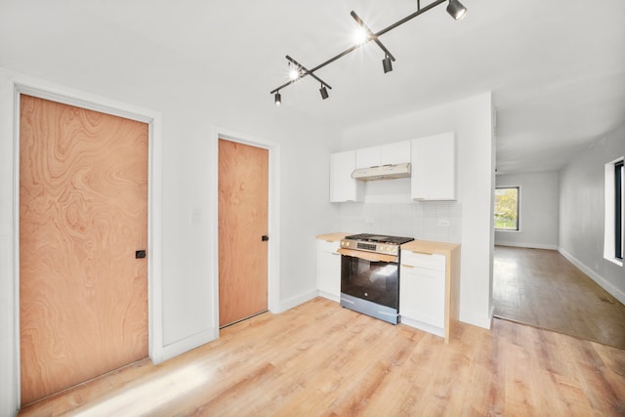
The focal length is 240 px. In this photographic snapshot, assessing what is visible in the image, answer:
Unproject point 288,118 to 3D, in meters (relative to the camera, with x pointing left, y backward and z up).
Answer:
(0.33, -3.22, 1.22)

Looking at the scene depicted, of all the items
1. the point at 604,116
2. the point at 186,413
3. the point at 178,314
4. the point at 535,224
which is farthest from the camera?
the point at 535,224

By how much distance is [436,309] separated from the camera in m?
2.51

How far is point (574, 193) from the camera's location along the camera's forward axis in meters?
6.16

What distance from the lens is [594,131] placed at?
4.19m

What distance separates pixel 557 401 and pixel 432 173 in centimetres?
217

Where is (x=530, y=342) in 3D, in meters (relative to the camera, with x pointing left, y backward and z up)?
(-2.26, -2.45, -1.39)

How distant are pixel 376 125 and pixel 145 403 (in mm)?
4030

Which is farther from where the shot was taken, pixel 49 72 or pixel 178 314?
pixel 178 314

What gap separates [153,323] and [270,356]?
3.51ft

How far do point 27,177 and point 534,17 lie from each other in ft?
12.1

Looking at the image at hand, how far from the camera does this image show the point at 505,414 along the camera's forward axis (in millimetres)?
1586

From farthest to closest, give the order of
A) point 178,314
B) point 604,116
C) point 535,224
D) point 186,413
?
point 535,224 > point 604,116 > point 178,314 > point 186,413

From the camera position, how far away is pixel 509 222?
896 cm

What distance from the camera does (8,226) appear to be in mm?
1453

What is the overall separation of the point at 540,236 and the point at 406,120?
8.49 m

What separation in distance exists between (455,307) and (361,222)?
166cm

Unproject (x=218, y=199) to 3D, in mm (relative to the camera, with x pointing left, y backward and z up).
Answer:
(1022, -2566, 95)

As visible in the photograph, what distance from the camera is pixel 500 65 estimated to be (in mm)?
2256

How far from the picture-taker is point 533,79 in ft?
8.17

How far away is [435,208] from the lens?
311 cm

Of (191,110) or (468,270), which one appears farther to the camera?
(468,270)

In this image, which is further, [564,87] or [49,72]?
[564,87]
